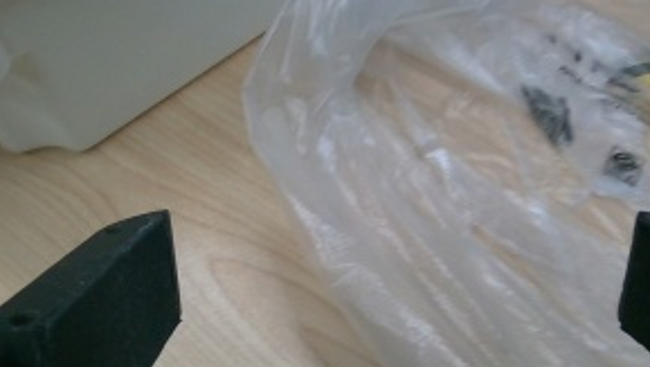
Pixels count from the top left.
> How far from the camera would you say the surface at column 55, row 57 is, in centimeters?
14.8 cm, roughly.
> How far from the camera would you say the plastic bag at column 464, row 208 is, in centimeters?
19.0 cm, roughly.
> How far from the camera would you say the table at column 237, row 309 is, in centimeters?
16.1 cm, roughly.
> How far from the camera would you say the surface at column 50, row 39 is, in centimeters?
14.2 cm, roughly.
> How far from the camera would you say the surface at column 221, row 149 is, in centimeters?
19.6 cm, roughly.
